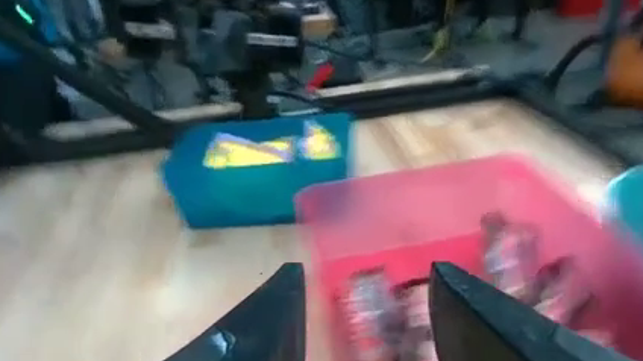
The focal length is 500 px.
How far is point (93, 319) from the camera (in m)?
0.378
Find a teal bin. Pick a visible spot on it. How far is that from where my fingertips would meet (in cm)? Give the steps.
Where the fingertips would meet: at (379, 290), depth ≈ 10.9 cm
Teal bin: at (229, 193), depth ≈ 46.2 cm
Ahead = object depth − fingertip depth = 46.2 − 10.9 = 35.3 cm
Right of the fingertips ≈ -10.6 cm
Down from the fingertips ≈ -3.1 cm
Straight-line distance = √(ahead² + right² + down²) = √(35.3² + (-10.6)² + (-3.1)²) = 37.0 cm
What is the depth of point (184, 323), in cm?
36.5
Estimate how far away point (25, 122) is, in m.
0.719
